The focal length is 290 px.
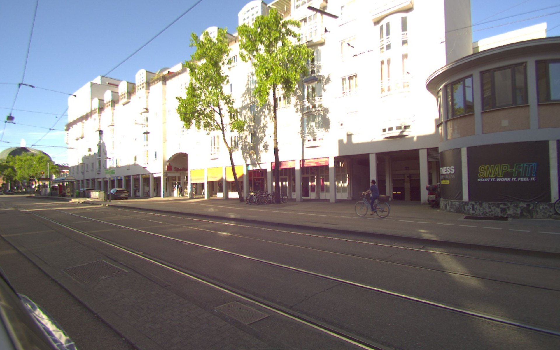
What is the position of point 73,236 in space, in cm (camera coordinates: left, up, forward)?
(642, -195, 927)

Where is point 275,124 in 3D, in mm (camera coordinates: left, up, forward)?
(12, 3647, 21874)

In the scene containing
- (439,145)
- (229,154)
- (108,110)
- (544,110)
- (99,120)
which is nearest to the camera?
(544,110)

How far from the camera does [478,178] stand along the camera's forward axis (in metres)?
12.4

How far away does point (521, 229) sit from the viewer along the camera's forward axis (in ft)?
28.1

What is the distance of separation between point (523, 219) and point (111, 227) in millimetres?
15638

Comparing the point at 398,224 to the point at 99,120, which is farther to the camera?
the point at 99,120

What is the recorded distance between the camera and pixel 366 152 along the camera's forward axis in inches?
818

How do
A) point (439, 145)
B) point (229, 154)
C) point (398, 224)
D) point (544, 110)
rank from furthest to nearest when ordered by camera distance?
point (229, 154), point (439, 145), point (544, 110), point (398, 224)

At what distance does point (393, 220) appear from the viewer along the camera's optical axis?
11.2m

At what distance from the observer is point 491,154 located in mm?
12010

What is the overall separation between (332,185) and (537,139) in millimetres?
12836

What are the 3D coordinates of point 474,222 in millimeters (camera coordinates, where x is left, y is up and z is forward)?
(-7008, -1670, 10283)

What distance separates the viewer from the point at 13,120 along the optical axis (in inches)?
616

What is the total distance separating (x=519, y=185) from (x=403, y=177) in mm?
14789

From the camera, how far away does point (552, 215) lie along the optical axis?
10.9m

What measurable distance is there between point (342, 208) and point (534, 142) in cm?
936

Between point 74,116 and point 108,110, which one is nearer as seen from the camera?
point 108,110

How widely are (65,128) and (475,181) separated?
84.1m

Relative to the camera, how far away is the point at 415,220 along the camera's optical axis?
11287 millimetres

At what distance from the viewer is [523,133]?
37.3 ft

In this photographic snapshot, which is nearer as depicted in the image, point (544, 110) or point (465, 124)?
point (544, 110)

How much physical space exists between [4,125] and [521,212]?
2848cm
